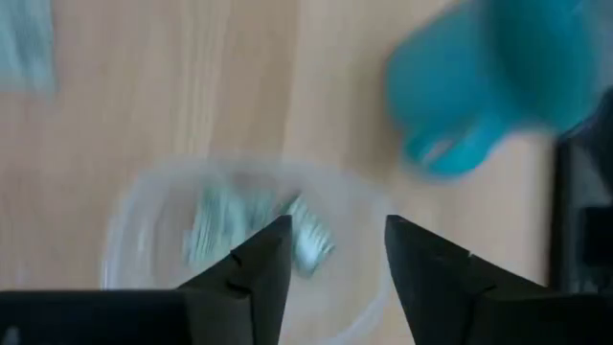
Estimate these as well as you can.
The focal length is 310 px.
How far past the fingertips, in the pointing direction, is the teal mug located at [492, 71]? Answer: The teal mug located at [492, 71]: 0.071 metres.
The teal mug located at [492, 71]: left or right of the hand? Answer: Looks like right.
